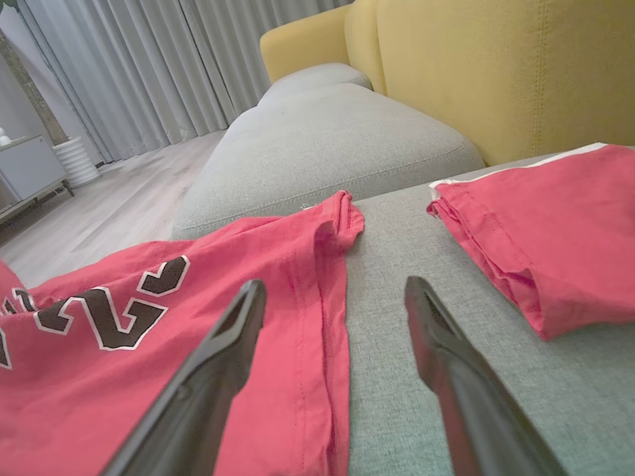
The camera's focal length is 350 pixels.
How far off is the spot at column 260, row 33 from whoever took this picture, in centimetres? Number only. 321.1
I'm wondering how far the spot at column 10, row 157 is from the spot at column 305, row 468. In centimetres, please. Number only. 296.7
is the camera less than 29 cm away from the spot at column 285, row 143
True or false? false
